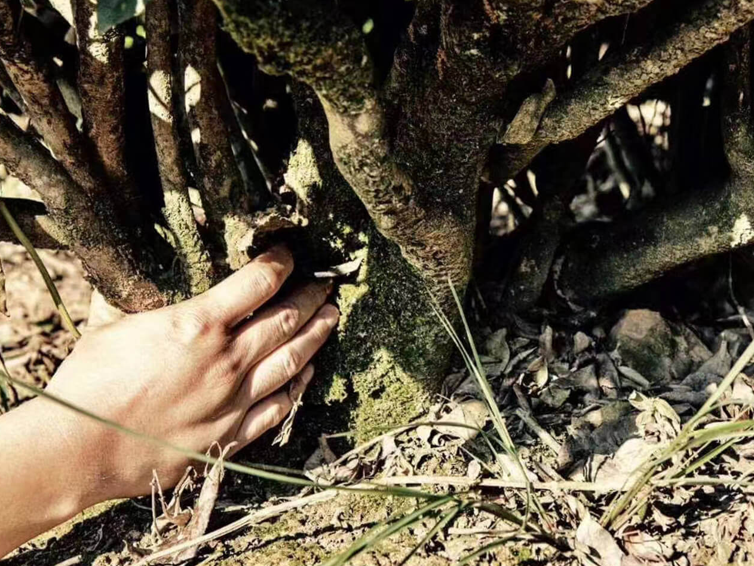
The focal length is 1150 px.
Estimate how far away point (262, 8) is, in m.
0.534
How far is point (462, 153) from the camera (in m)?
0.669
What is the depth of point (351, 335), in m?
0.739
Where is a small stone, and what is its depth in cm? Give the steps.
Location: (656, 346)
Opposite edges: (612, 328), (699, 363)
Apparent span = √((699 − 612)² + (363 − 328)²) = 94 px
Physical span ≈ 6.2 cm
Depth = focal length × physical span ÷ apparent span = 1150 × 6.2 ÷ 94 = 75.9 cm
